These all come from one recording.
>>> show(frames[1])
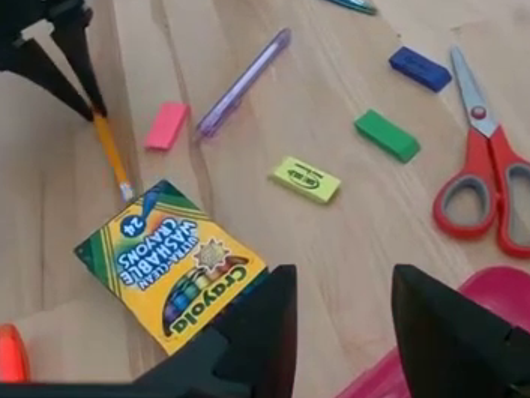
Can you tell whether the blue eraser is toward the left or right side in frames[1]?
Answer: right
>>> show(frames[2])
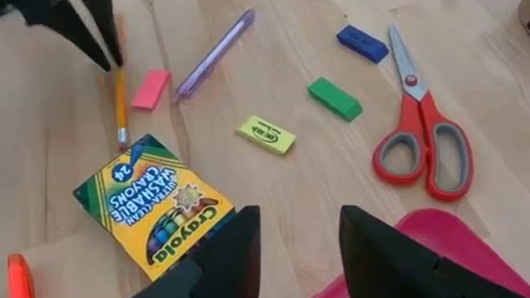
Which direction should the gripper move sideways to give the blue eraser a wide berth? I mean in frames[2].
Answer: left
